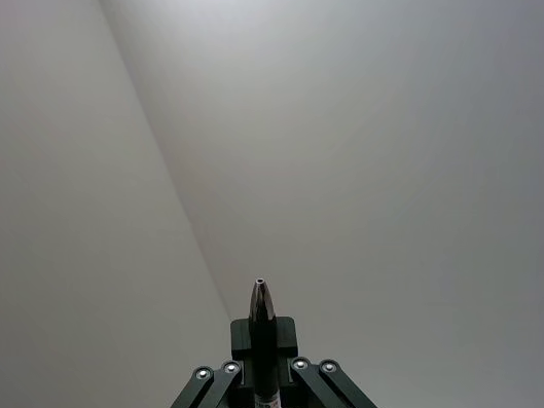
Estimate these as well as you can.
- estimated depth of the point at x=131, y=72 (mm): 848
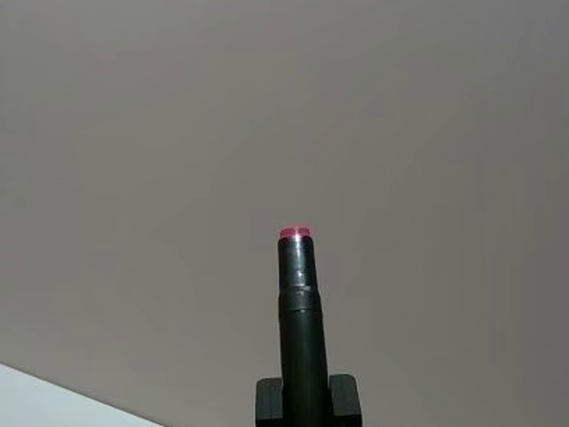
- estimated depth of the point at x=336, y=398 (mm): 150
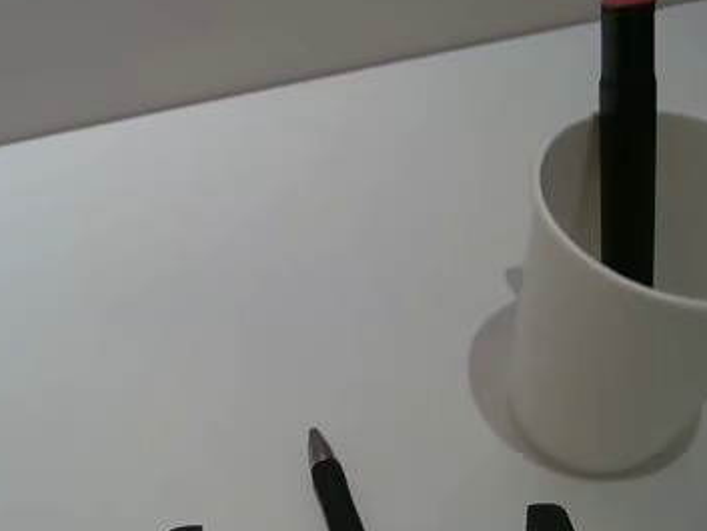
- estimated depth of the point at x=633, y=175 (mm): 245
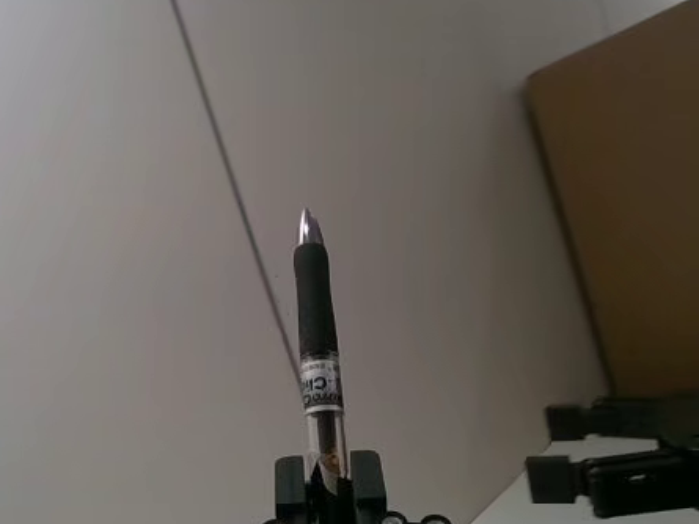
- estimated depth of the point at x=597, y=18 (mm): 1281
